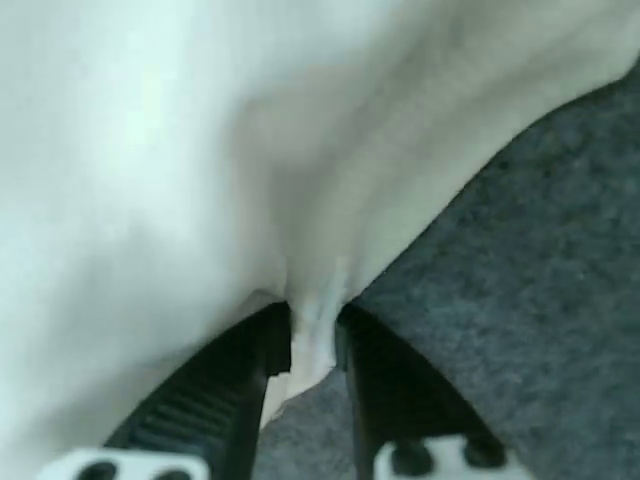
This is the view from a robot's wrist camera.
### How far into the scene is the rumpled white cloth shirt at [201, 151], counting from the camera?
Around 120 mm

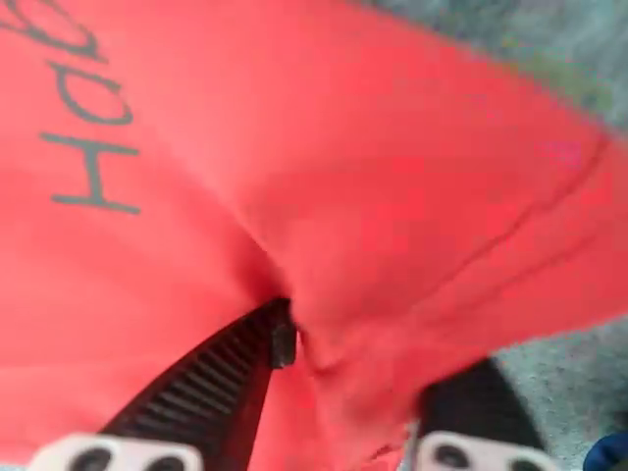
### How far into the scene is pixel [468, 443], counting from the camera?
Around 78 mm

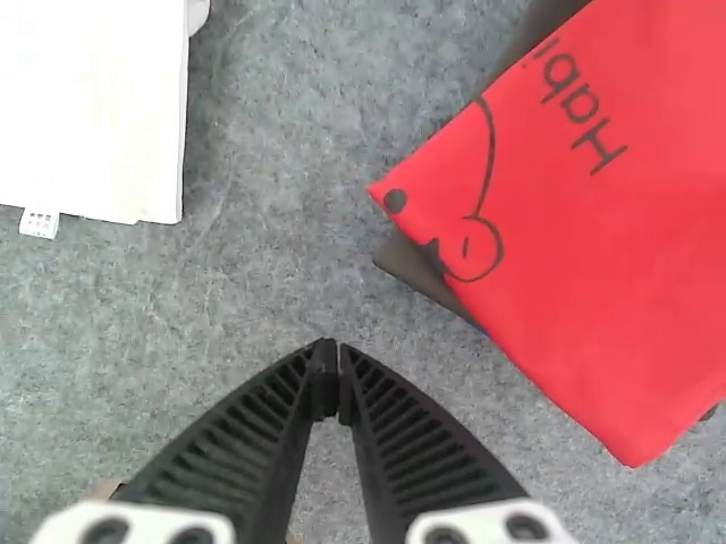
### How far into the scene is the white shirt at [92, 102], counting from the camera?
Around 221 mm

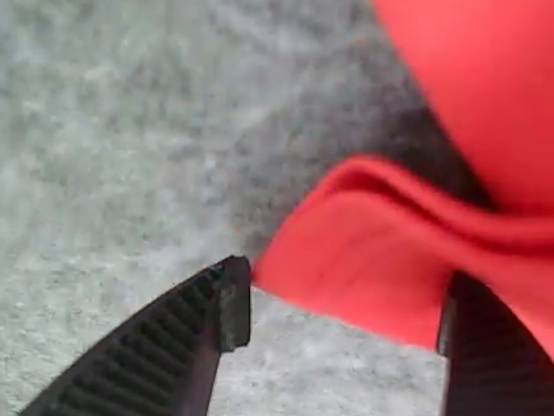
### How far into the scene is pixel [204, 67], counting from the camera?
Around 91 mm

